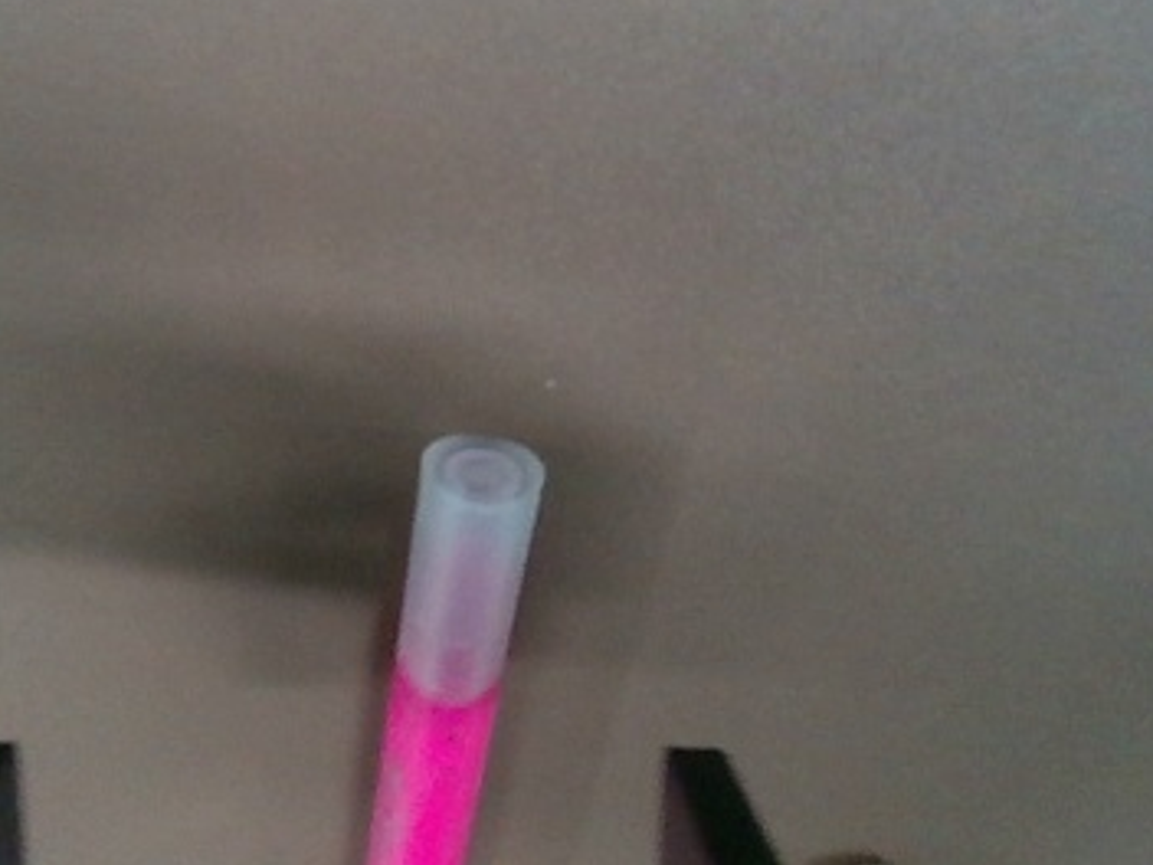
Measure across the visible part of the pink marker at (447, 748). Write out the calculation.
Real size ≈ 1.4 cm
Opposite edges: (386, 737), (486, 756)
Size in the image = sqrt((486 - 386)^2 + (756 - 737)^2) = 102 px
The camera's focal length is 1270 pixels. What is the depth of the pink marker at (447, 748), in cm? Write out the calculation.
Distance from the camera = focal length * real size / size in the image = 1270 * 1.4 / 102 = 17.4 cm
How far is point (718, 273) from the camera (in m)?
0.14
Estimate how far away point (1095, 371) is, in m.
0.15
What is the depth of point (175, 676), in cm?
18.3
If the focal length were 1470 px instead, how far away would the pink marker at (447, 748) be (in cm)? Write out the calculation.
Distance from the camera = focal length * real size / size in the image = 1470 * 1.4 / 102 = 20.2 cm
